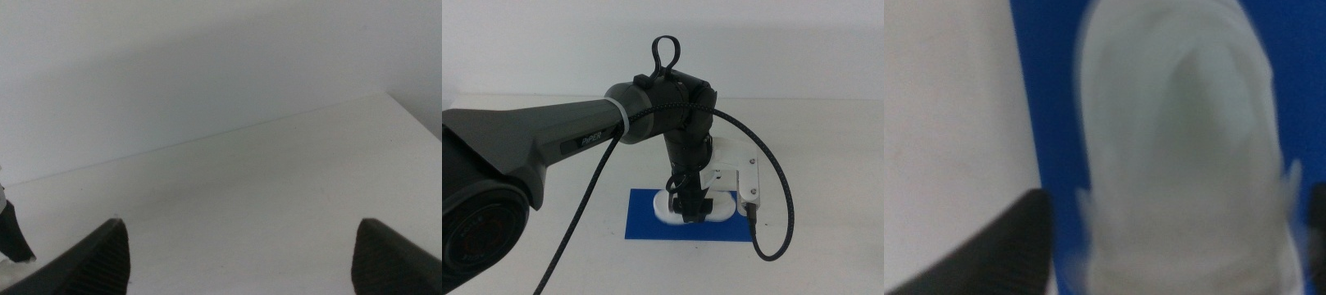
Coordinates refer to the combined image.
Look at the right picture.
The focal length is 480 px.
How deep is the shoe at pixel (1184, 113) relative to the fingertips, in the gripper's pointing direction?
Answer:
Estimated 2.7 centimetres.
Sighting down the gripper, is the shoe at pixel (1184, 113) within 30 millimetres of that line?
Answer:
Yes
